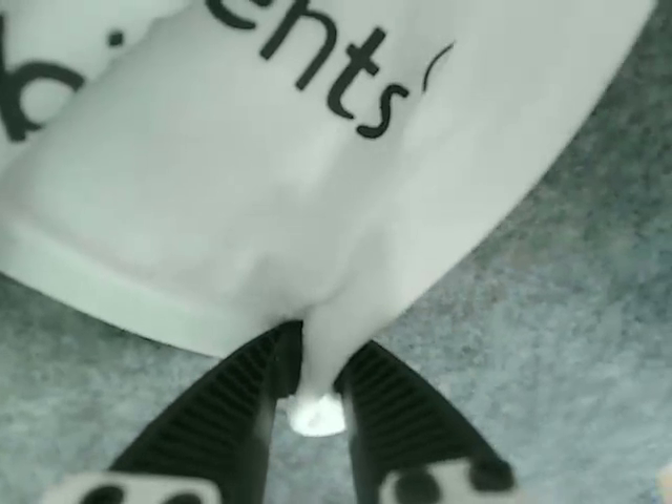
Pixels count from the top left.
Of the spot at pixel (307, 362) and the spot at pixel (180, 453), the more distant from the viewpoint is the spot at pixel (307, 362).
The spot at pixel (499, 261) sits 120 millimetres from the camera.
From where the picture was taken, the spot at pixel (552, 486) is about 170 millimetres away.
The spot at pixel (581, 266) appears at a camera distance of 127 millimetres.
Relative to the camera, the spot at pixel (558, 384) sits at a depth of 146 millimetres.
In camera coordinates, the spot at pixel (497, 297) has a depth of 125 millimetres.
